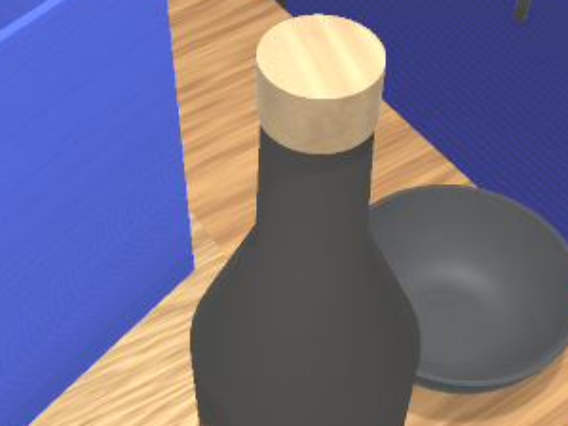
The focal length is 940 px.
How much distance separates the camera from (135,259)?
1.637 feet

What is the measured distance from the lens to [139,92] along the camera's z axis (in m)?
0.432

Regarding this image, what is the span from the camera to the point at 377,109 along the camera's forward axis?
225 mm

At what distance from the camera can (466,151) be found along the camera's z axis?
1.924 metres

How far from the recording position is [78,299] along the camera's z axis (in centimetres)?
47.2

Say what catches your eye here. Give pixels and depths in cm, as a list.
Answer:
- bowl (479, 284): 55.2 cm
- bottle (304, 341): 26.7 cm

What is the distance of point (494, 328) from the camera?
0.533 m

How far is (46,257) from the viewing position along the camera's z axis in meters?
0.434

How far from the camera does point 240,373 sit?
0.280 m
